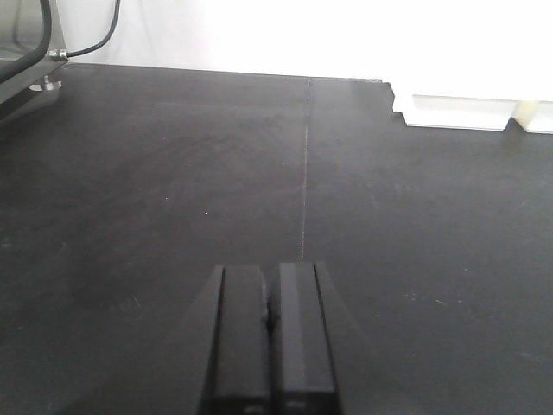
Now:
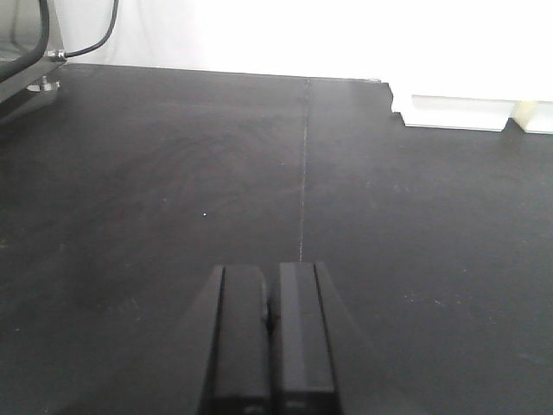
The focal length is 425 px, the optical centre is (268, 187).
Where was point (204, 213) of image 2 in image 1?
[205, 213]
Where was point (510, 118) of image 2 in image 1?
[511, 118]
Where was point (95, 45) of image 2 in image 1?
[97, 45]
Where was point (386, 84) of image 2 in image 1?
[387, 83]
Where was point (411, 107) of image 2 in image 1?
[413, 107]
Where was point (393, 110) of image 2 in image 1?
[394, 109]
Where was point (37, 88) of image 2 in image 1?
[39, 88]
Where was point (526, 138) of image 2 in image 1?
[528, 138]
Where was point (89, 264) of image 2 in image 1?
[91, 263]
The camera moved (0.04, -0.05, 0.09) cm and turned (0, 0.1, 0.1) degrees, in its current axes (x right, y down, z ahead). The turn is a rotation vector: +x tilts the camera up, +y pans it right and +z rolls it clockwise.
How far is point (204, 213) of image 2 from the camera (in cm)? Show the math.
In image 1: (205, 213)
Lens distortion: small
With the camera's turn undone = (205, 213) rotated by (0, -0.1, -0.1) degrees = (204, 213)
Disparity in x = 204 - 204 = 0 px, too small to triangulate
Estimated depth: about 40.2 cm
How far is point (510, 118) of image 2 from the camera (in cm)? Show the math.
In image 1: (511, 118)
Lens distortion: small
With the camera's turn undone = (511, 118) rotated by (0, -0.1, -0.1) degrees = (510, 118)
Disparity in x = 510 - 510 = 0 px, too small to triangulate
Estimated depth: about 61.0 cm
